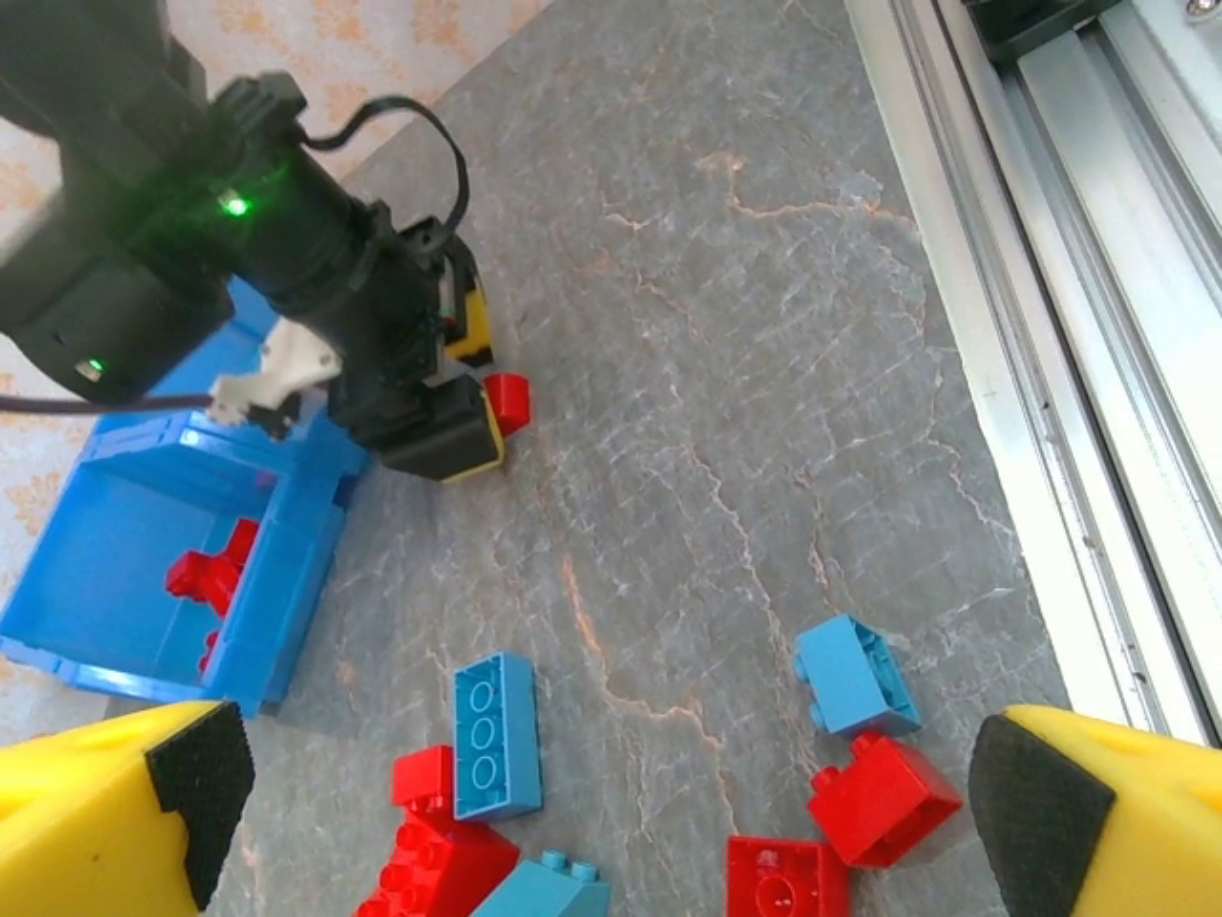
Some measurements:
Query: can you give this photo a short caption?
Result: robot arm sorting toy bricks
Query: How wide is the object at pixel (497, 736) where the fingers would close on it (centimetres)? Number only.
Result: 3.9
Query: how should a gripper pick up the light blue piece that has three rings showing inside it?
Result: pinch it across its long sides
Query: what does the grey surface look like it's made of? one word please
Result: stone
